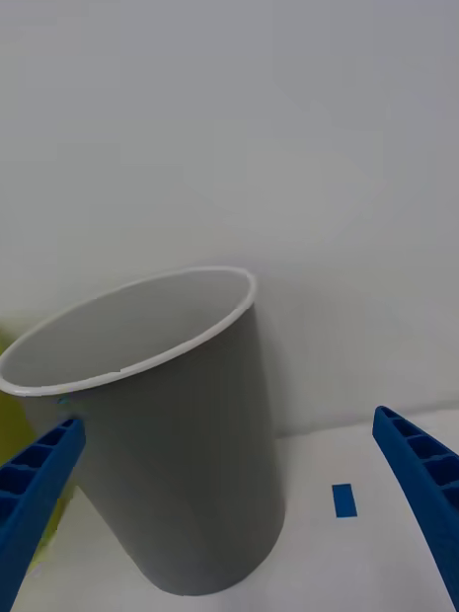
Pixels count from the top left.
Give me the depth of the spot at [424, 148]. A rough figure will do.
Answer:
34 centimetres
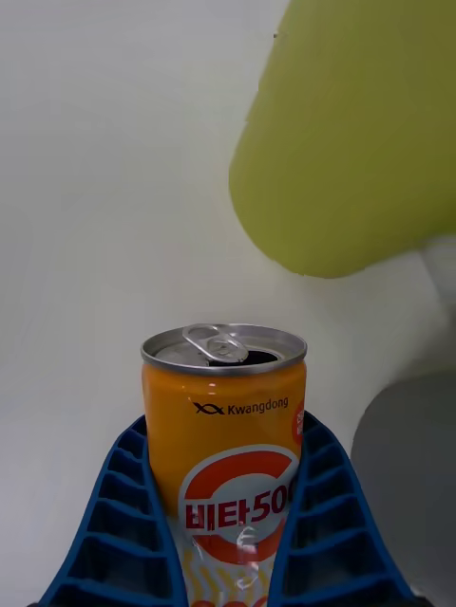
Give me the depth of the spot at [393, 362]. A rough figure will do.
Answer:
31 centimetres
